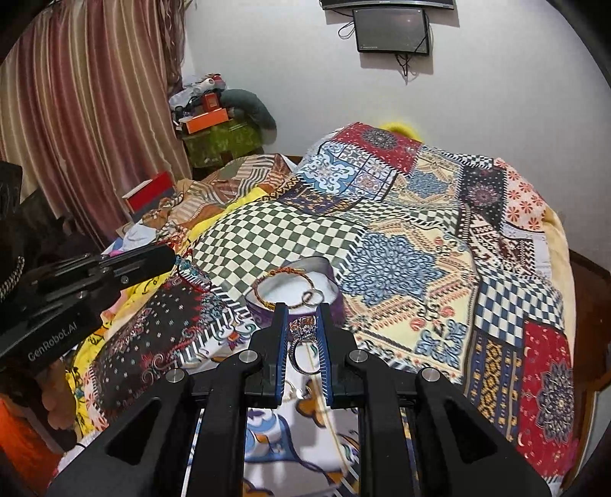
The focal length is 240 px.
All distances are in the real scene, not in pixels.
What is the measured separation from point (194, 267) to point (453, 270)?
36.0cm

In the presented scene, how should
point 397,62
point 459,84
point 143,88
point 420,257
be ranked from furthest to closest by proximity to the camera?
point 143,88, point 397,62, point 459,84, point 420,257

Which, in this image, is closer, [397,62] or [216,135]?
[397,62]

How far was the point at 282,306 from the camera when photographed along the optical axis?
0.115 metres

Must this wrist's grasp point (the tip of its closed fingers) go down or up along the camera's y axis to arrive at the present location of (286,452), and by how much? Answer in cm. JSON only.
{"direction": "down", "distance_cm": 10.3}

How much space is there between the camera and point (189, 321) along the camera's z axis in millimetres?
248

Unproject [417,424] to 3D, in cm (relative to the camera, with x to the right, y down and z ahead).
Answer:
(3.6, 5.2, 5.1)

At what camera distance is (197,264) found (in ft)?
1.132

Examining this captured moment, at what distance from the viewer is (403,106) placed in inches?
41.51

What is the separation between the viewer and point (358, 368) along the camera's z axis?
0.237 feet

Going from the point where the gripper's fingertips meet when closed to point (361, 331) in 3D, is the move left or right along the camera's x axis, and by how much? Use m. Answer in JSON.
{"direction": "right", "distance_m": 0.056}

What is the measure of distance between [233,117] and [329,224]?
1.441 meters

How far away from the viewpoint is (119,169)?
1281 millimetres

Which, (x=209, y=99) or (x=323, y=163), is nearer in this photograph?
(x=323, y=163)

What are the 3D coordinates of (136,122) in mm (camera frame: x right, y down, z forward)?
(-1206, -980, 1266)

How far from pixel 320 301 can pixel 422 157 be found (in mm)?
594

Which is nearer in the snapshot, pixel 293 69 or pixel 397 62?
pixel 397 62

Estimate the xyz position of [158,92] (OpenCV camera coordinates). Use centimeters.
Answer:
(-106.8, -123.0, 126.4)

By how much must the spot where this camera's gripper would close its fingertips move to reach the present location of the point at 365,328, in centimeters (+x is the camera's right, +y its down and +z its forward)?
(6.1, 3.2, 7.2)

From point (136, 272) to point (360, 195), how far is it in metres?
0.467

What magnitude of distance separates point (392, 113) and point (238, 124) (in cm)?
102.4

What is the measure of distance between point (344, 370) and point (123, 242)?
0.986 m

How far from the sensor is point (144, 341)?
232 millimetres

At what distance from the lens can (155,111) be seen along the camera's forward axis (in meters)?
1.324

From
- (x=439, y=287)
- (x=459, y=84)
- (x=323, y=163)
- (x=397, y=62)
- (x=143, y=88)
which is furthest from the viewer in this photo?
(x=143, y=88)

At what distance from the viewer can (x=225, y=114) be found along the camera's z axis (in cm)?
130.1

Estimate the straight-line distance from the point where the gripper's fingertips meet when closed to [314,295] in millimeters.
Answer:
101
